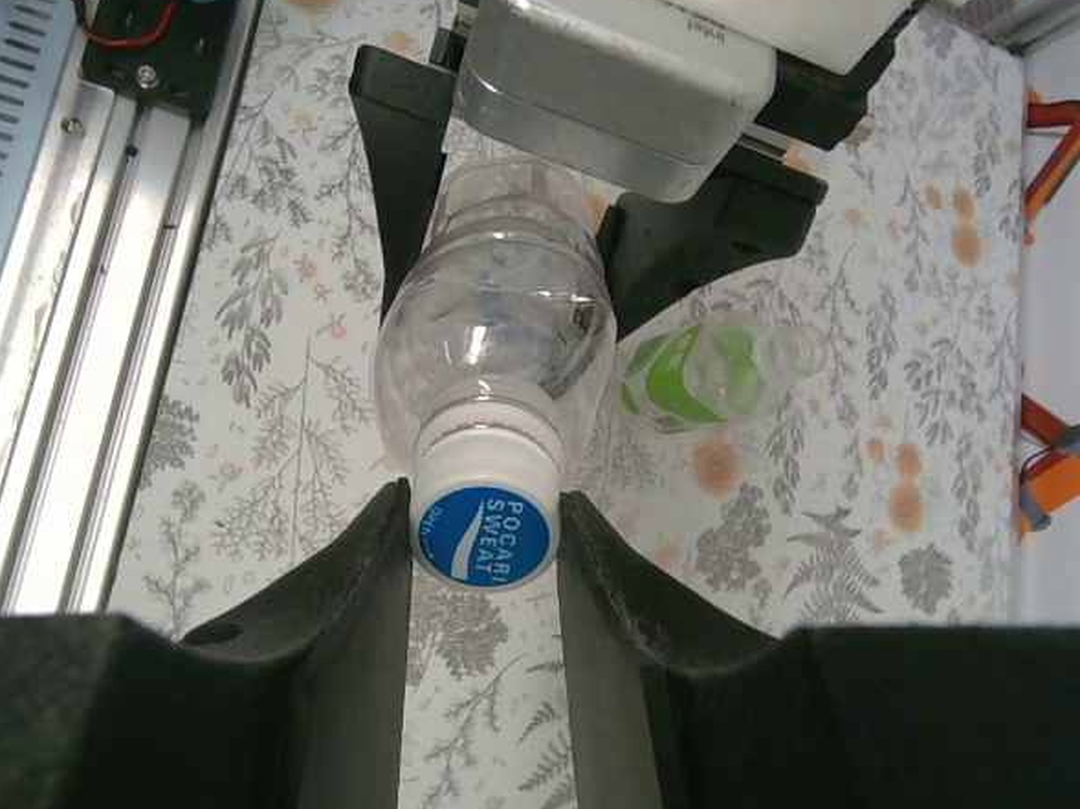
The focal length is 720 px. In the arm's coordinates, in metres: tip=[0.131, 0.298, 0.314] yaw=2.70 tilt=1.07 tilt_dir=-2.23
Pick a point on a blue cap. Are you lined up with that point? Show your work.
Blue cap: at (486, 525)
Where the gripper would land if it went straight down: (488, 504)
Error right in the picture ≈ -0.005 m
Error up in the picture ≈ -0.005 m
Picture right, in the arm's axes = (cos(yaw), sin(yaw)) = (cos(2.70), sin(2.70)) = (-0.904, 0.427)
Picture up, in the arm's axes = (-sin(yaw), cos(yaw)) = (-0.427, -0.904)
Move = error right × picture right + error up × picture up = -0.005 × (-0.904, 0.427) + (-0.005) × (-0.427, -0.904) = (0.007, 0.002) m
New position = tip + move = (0.131, 0.298) + (0.007, 0.002) = (0.138, 0.300) m
Length of the move = √(0.007² + 0.002²) = 0.007 m
Lined up (within 0.02 m)? 0.007 < 0.02, so yes
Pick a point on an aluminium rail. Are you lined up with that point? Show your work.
Aluminium rail: at (54, 250)
Where the gripper would land if it went straight down: (488, 504)
Error right in the picture ≈ -0.145 m
Error up in the picture ≈ 0.147 m
Picture right, in the arm's axes = (cos(yaw), sin(yaw)) = (cos(2.70), sin(2.70)) = (-0.904, 0.427)
Picture up, in the arm's axes = (-sin(yaw), cos(yaw)) = (-0.427, -0.904)
Move = error right × picture right + error up × picture up = -0.145 × (-0.904, 0.427) + 0.147 × (-0.427, -0.904) = (0.068, -0.195) m
New position = tip + move = (0.131, 0.298) + (0.068, -0.195) = (0.199, 0.103) m
Length of the move = √(0.068² + (-0.195)²) = 0.207 m
Lined up (within 0.02 m)? 0.207 ≥ 0.02, so no
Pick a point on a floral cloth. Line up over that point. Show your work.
Floral cloth: at (274, 415)
Where the gripper would land if it went straight down: (488, 504)
Error right in the picture ≈ -0.021 m
Error up in the picture ≈ 0.062 m
Picture right, in the arm's axes = (cos(yaw), sin(yaw)) = (cos(2.70), sin(2.70)) = (-0.904, 0.427)
Picture up, in the arm's axes = (-sin(yaw), cos(yaw)) = (-0.427, -0.904)
Move = error right × picture right + error up × picture up = -0.021 × (-0.904, 0.427) + 0.062 × (-0.427, -0.904) = (-0.007, -0.065) m
New position = tip + move = (0.131, 0.298) + (-0.007, -0.065) = (0.124, 0.233) m
Length of the move = √((-0.007)² + (-0.065)²) = 0.065 m
Lined up before moving (within 0.02 m)? 0.065 ≥ 0.02, so no
